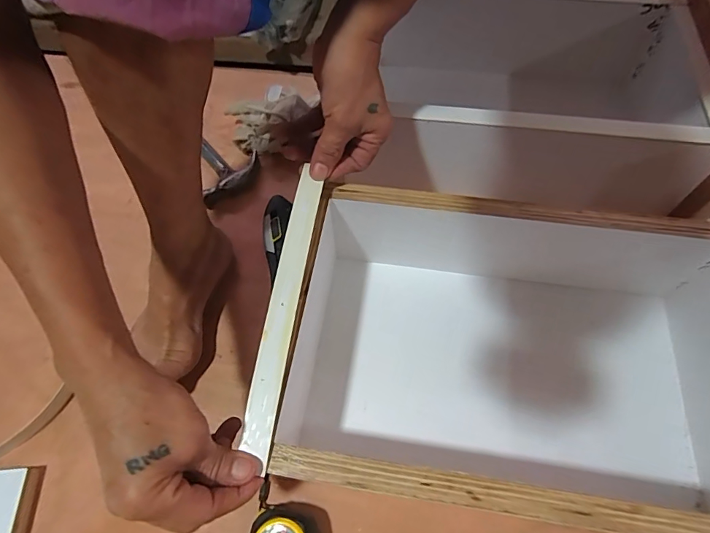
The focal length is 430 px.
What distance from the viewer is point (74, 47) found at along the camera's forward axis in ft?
0.900

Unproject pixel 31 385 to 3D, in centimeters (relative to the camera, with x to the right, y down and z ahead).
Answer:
(-35.4, 12.9, 46.7)

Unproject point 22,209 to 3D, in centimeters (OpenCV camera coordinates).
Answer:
(-19.9, -3.4, 25.6)

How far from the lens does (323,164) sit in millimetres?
393

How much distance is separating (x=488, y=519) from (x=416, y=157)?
18.00 inches

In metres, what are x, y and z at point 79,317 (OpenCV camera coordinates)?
(-0.168, 0.031, 0.261)

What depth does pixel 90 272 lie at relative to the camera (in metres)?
0.279

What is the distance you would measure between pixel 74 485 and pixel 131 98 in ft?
1.231

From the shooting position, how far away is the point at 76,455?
436 mm

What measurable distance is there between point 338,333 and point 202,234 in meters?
0.184

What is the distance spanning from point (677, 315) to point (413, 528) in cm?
34.9

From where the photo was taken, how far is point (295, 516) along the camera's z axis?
404mm

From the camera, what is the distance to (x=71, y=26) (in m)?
0.265

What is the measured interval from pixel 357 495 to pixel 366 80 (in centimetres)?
38.0

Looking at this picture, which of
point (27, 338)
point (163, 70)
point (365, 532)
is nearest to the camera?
point (163, 70)

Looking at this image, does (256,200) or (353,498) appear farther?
(256,200)

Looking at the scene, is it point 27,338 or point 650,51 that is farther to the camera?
point 650,51

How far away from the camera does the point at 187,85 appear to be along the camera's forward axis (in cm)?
31.7

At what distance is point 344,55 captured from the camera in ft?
1.129

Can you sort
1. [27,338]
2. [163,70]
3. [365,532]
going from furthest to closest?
1. [27,338]
2. [365,532]
3. [163,70]

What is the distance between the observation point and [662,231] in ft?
1.300

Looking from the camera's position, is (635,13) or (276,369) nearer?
(276,369)

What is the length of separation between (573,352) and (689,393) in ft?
0.354
